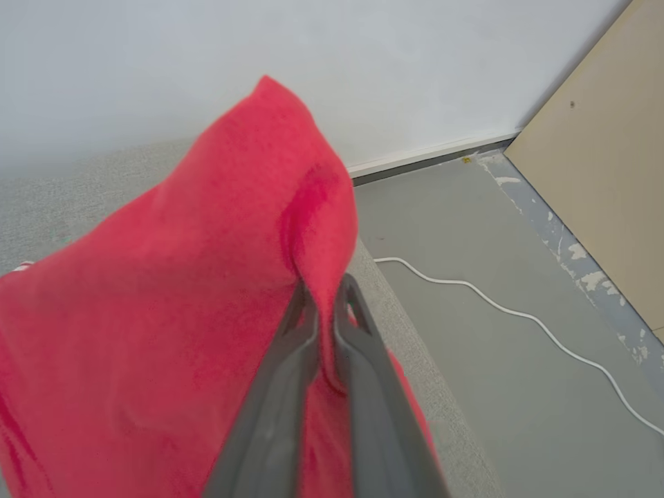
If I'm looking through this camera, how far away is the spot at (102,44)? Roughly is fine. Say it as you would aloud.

Fourteen inches

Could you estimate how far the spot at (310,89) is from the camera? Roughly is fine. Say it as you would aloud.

Twenty inches

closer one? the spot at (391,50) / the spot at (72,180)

The spot at (72,180)

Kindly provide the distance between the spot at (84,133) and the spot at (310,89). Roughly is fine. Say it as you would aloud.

Twelve inches

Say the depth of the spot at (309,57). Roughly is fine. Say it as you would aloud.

Nineteen inches

